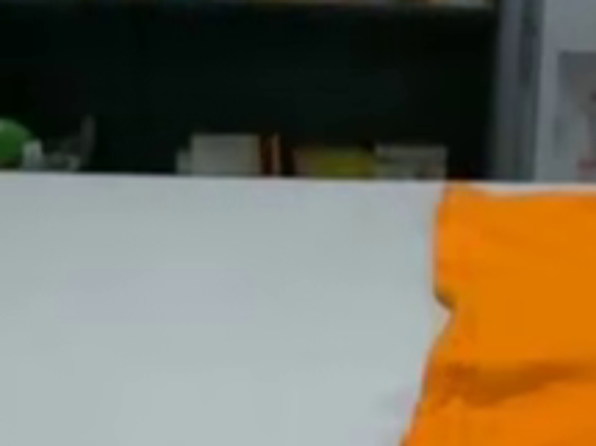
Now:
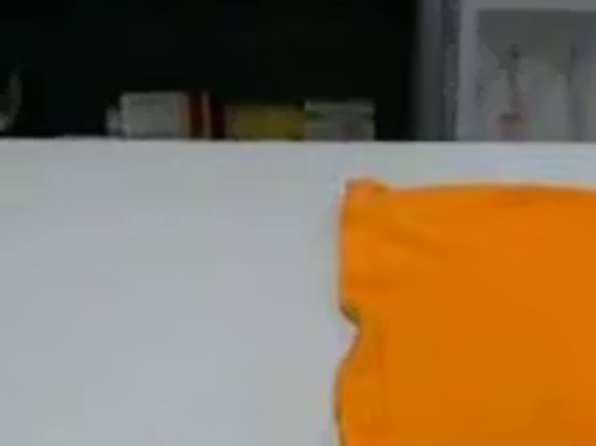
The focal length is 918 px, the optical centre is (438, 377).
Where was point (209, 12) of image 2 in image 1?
[283, 55]
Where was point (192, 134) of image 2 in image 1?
[263, 173]
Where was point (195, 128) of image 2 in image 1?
[265, 168]
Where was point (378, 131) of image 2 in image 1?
[450, 175]
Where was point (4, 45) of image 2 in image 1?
[79, 87]
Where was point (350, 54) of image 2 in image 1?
[424, 97]
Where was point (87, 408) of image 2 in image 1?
out of view
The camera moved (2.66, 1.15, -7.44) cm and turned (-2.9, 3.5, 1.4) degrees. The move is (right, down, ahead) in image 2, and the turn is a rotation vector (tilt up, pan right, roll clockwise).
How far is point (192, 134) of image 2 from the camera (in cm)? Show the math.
Same point in image 1: (263, 173)
Lens distortion: small
Without the rotation = (263, 173) rotated by (2.9, -3.5, -1.4) degrees = (196, 126)
Parallax in y = 126 - 134 = -8 px, too small to triangulate
Estimated depth ≈ 186.4 cm
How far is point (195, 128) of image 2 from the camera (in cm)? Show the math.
Same point in image 1: (265, 168)
Lens distortion: small
Without the rotation = (265, 168) rotated by (2.9, -3.5, -1.4) degrees = (198, 120)
Parallax in y = 120 - 128 = -8 px, too small to triangulate
Estimated depth ≈ 186.2 cm
